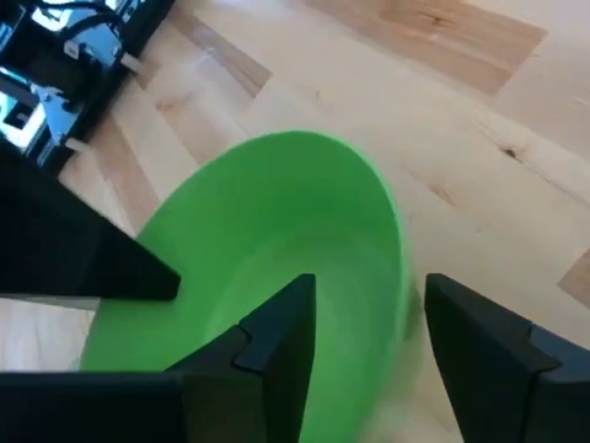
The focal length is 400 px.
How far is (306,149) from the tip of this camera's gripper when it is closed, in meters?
0.063

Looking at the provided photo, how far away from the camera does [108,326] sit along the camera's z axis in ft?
0.504

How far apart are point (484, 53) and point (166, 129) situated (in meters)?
0.262

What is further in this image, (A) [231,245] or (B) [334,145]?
(A) [231,245]

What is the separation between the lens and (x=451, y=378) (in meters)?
0.085

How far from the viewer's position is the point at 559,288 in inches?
5.56

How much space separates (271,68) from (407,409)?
237mm

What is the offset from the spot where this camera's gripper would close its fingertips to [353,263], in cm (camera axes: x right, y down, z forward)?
(0.2, -0.3, 5.5)

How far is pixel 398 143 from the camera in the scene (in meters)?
0.205

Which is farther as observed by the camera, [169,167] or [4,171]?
[169,167]

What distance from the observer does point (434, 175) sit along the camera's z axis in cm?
18.7

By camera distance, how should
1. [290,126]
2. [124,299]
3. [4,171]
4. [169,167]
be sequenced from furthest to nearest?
[169,167]
[290,126]
[124,299]
[4,171]

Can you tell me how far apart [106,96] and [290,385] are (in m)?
0.440

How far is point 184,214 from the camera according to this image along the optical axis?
173 millimetres

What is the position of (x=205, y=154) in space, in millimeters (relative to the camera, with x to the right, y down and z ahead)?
(-66, -50, 308)

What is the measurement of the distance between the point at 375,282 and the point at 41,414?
0.421ft

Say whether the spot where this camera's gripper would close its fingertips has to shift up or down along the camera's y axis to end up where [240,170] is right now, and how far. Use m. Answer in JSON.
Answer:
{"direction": "up", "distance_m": 0.041}

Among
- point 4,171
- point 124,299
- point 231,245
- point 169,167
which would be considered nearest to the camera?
point 4,171

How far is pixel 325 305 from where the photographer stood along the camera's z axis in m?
0.167

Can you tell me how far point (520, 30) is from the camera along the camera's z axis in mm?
180

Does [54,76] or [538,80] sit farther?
[54,76]

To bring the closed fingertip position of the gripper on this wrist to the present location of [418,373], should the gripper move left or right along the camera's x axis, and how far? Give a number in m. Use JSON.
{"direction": "right", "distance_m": 0.031}

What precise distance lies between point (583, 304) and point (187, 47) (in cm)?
36.6

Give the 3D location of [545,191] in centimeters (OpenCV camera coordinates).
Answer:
(10.4, -1.2, 15.4)

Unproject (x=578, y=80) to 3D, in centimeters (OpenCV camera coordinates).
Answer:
(12.1, -6.0, 15.8)

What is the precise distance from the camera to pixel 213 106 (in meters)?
0.321

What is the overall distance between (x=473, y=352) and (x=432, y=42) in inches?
7.40
